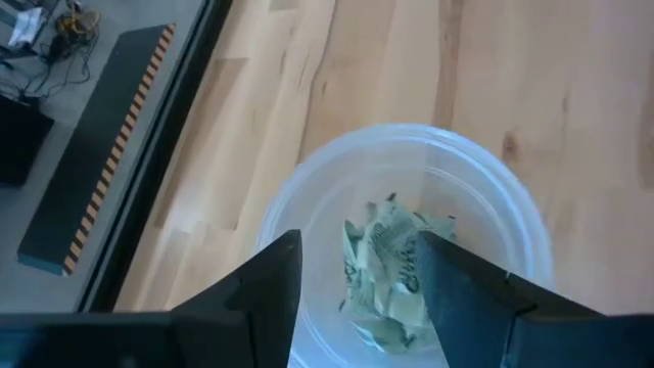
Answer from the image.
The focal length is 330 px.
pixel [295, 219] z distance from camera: 5.8 inches
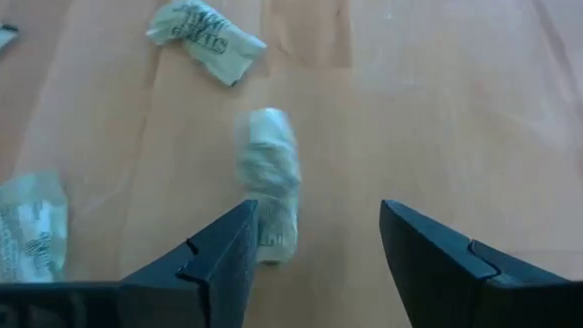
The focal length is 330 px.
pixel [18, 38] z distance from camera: 5.8 inches
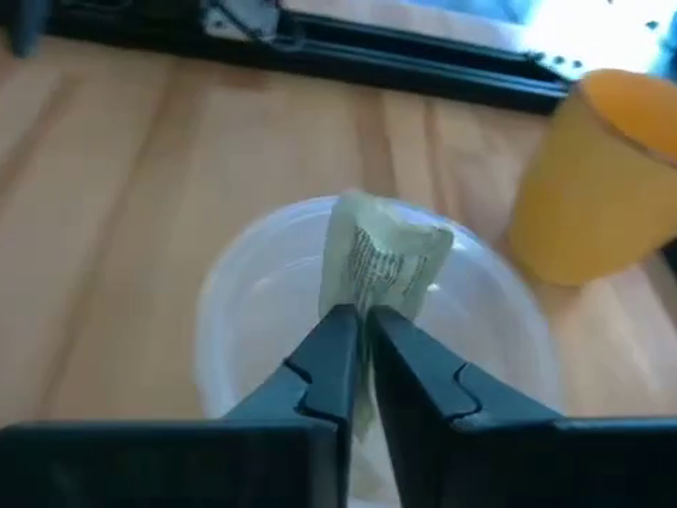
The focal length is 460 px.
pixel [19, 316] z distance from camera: 7.9 inches
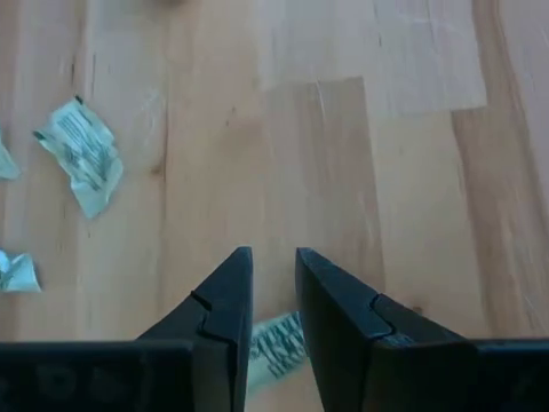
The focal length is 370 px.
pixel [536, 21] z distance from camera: 5.8 inches
